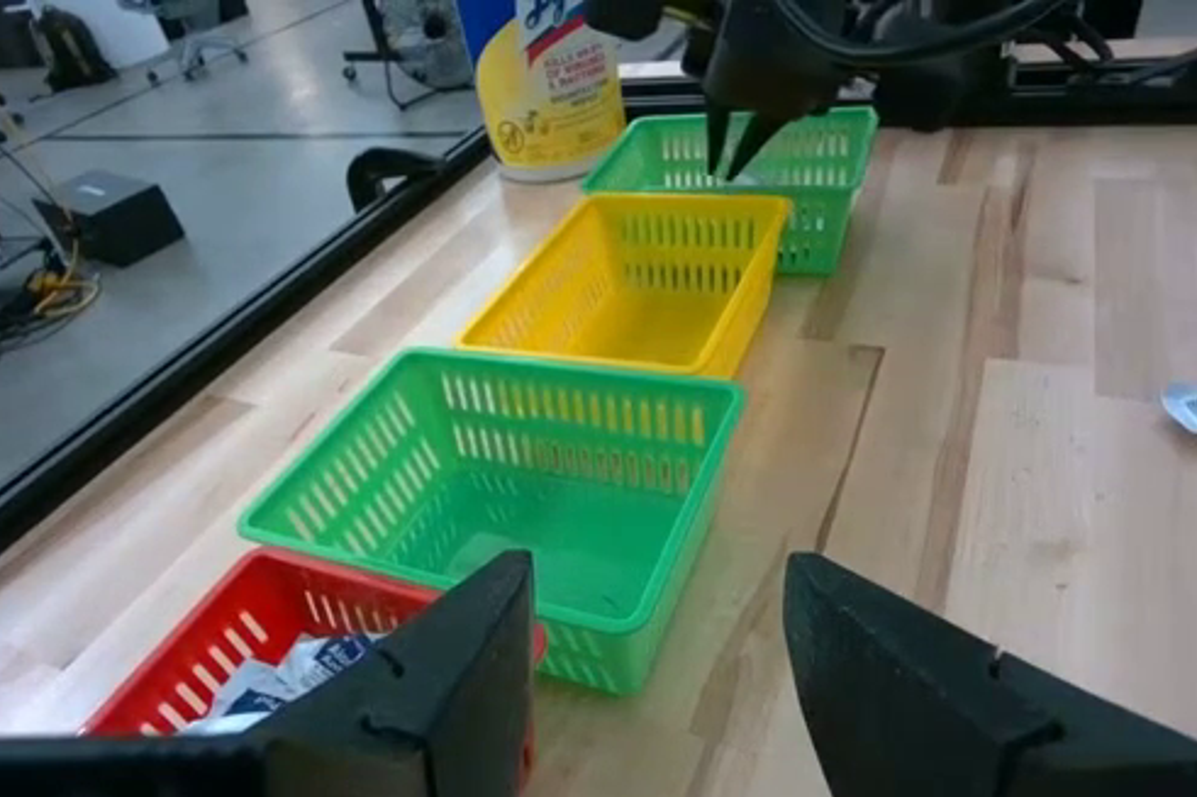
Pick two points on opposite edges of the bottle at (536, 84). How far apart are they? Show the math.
Physical span ≈ 10.1 cm
Edges: (479, 96), (615, 69)
Span in pixels = √((615 - 479)² + (96 - 69)²) = 139 px
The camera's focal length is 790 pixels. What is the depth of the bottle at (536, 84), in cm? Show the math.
Distance from the camera = focal length · physical span / span in pixels = 790 · 10.1 / 139 = 57.4 cm
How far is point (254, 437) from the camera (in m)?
0.412
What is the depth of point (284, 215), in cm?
297.1
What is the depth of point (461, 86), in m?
3.694
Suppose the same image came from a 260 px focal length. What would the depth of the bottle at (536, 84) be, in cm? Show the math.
Distance from the camera = focal length · physical span / span in pixels = 260 · 10.1 / 139 = 18.9 cm
